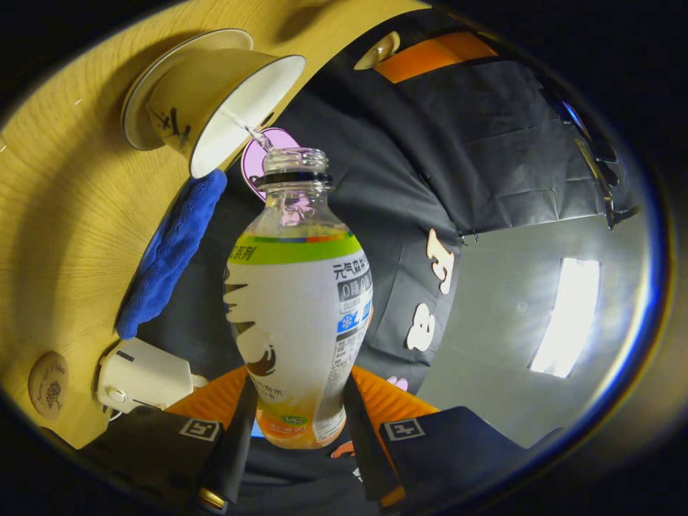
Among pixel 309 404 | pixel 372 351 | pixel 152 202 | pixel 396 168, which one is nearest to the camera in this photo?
pixel 309 404

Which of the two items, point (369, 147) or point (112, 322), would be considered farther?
point (369, 147)

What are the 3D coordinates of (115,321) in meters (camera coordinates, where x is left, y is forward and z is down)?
(0.371, 0.227, 0.120)

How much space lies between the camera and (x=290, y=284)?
72mm

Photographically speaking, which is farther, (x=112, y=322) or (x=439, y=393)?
(x=439, y=393)

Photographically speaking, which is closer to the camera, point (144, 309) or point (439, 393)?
point (144, 309)

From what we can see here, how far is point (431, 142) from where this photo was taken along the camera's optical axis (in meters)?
1.21

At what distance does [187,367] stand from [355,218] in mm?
819

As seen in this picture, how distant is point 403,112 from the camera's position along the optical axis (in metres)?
1.06

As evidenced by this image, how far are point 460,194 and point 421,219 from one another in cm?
54.8

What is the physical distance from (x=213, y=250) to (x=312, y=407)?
23.70 inches

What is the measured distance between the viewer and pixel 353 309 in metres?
0.08

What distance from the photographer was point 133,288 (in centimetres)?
26.3

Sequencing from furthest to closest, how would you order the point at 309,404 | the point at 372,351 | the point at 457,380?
the point at 457,380 > the point at 372,351 > the point at 309,404

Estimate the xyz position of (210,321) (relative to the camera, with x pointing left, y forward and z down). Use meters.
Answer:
(0.362, 0.538, 0.200)

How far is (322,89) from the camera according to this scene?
0.91 meters

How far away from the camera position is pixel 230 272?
0.248 ft

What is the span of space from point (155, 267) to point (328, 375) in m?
0.37

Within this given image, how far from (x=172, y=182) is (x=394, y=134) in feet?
4.15

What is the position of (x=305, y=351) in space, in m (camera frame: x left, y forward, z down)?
(0.013, 0.075, 0.038)

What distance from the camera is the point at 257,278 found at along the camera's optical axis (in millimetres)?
72

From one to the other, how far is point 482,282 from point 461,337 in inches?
23.13

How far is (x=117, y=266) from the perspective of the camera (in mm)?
179
